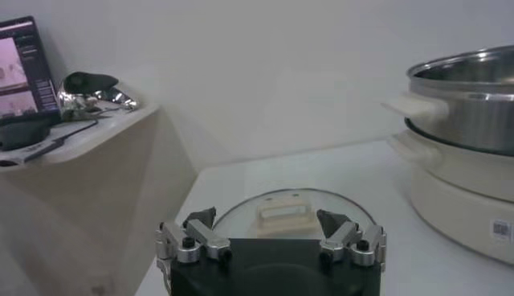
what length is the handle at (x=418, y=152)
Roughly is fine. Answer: About 8cm, I think.
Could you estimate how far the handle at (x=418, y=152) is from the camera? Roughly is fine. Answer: About 34cm.
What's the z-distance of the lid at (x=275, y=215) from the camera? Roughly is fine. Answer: 42cm or so.
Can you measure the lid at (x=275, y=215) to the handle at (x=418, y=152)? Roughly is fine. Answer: Straight line: 22cm.
